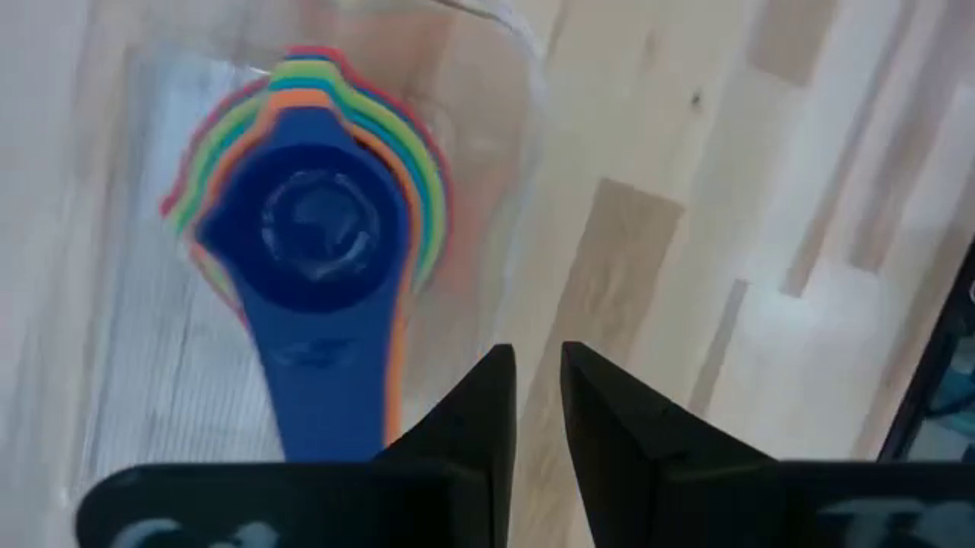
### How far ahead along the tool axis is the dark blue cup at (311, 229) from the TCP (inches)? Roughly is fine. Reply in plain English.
Along where the gripper points, the separation between its tips and the dark blue cup at (311, 229) is 2 in.

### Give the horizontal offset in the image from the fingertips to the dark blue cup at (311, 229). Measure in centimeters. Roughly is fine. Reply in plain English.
The lateral move that lines the hand up with the dark blue cup at (311, 229) is 7 cm to the left.

